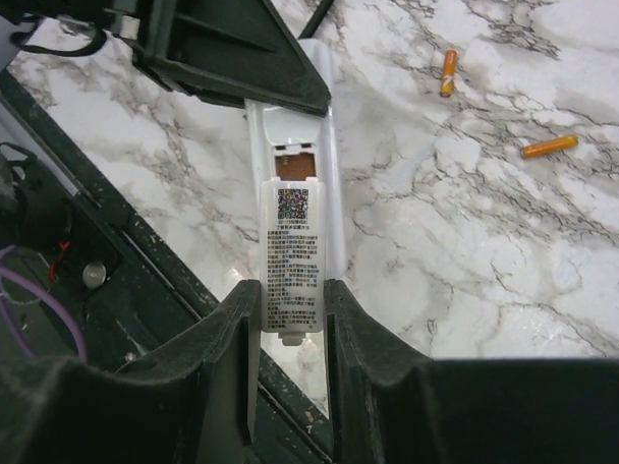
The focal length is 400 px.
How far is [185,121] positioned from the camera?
1.463 ft

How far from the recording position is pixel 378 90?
0.392 meters

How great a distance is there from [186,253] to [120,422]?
1.277ft

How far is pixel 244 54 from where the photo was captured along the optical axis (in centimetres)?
19.3

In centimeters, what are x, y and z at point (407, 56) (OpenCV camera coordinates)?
(9.6, -17.2, 39.1)

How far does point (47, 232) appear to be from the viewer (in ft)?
1.406

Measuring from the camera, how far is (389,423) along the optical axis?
47mm

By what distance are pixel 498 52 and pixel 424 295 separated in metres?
0.235

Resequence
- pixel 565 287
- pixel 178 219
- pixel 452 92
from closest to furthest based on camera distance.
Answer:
1. pixel 565 287
2. pixel 452 92
3. pixel 178 219

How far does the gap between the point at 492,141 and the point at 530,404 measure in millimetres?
367

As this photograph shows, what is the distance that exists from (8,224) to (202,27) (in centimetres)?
31.2

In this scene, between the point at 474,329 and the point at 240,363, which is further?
the point at 474,329

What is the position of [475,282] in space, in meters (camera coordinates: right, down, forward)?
(0.142, 0.043, 0.338)

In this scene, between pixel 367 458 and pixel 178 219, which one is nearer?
pixel 367 458

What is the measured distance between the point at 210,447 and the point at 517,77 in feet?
1.307

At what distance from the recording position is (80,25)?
20.9 cm

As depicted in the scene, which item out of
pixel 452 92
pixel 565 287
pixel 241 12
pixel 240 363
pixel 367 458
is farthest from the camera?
pixel 452 92

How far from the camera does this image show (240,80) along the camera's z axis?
0.193 m

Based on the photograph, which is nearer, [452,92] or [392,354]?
[392,354]

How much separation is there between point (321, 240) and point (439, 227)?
9.22 inches

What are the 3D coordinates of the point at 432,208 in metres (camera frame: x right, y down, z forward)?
(0.110, -0.021, 0.359)

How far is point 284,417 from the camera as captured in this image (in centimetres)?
36.4

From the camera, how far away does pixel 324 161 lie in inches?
8.36
